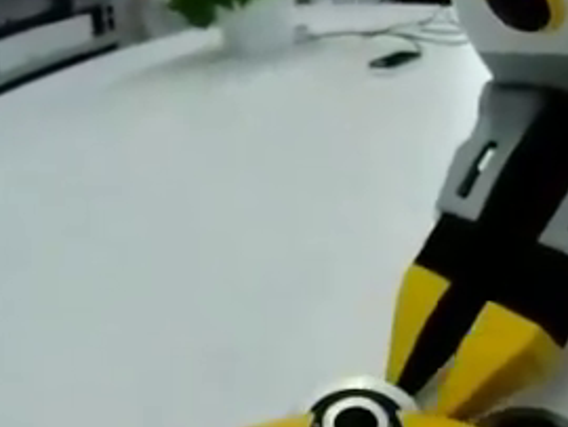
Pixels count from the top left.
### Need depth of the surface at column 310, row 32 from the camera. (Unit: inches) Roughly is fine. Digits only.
35

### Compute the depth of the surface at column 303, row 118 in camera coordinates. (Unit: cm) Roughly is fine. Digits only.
42

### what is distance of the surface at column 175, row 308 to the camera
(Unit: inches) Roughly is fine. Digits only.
8

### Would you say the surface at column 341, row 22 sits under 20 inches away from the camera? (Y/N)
N

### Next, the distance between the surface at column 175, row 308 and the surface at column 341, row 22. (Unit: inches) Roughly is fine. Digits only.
43

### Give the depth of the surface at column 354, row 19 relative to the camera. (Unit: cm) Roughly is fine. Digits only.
113

